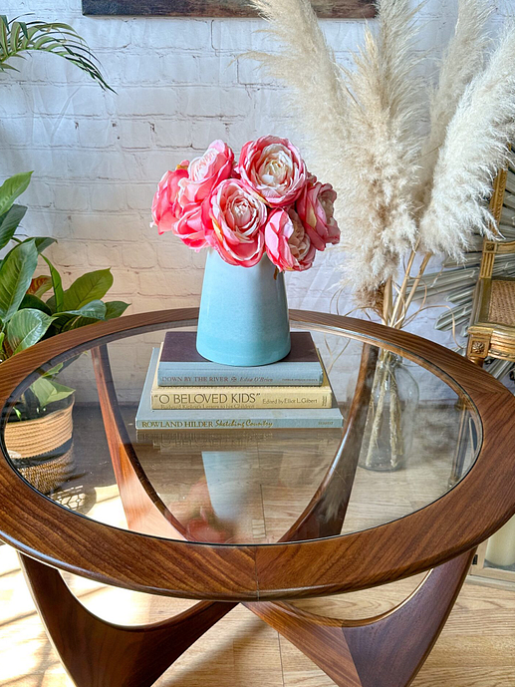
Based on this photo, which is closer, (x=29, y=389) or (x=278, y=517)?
(x=278, y=517)

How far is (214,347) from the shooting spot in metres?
1.11

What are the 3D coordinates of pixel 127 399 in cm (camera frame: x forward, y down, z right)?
(105, 9, -20)

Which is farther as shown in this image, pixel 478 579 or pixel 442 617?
pixel 478 579

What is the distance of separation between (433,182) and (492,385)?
686 millimetres

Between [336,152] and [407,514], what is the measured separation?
1.03m

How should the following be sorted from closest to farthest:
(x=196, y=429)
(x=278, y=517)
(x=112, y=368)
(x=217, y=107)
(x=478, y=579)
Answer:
1. (x=278, y=517)
2. (x=196, y=429)
3. (x=112, y=368)
4. (x=478, y=579)
5. (x=217, y=107)

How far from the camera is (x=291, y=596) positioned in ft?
2.30

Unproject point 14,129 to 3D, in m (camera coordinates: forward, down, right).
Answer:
(1.92, -0.60, -0.68)

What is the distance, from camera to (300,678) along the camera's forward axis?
1.28 meters

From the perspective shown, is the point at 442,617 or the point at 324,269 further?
the point at 324,269

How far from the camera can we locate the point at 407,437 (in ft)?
3.40

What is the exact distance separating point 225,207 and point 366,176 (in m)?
0.73

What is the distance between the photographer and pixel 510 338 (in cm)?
160

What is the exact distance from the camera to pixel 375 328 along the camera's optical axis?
1.37 m

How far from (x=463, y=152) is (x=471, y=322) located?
1.32 ft

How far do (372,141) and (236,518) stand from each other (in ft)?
3.54

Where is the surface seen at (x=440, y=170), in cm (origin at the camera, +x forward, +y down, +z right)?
(162, -40, 43)

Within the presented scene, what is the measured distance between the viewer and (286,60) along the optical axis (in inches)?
63.1

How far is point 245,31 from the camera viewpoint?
73.0 inches

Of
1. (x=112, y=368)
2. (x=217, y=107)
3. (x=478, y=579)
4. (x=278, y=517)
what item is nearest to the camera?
(x=278, y=517)

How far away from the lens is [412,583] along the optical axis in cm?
154

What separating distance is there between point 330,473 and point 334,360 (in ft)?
1.05
